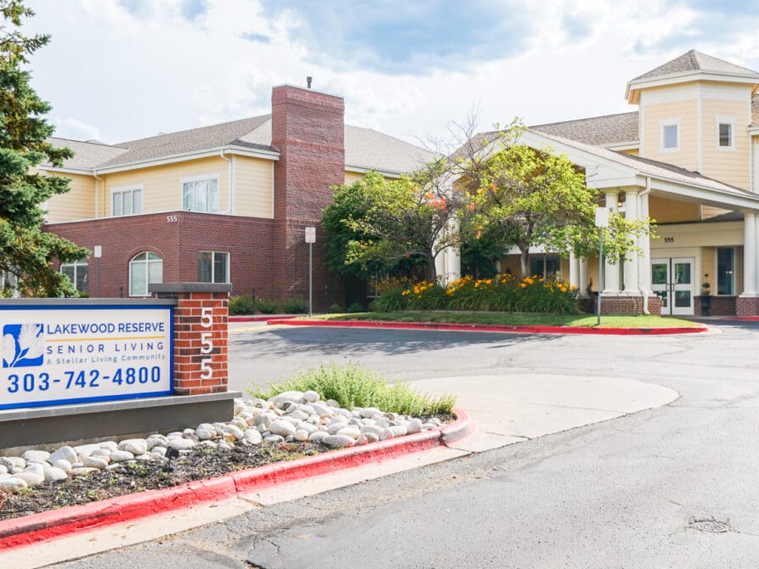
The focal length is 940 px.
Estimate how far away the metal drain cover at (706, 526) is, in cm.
614.8
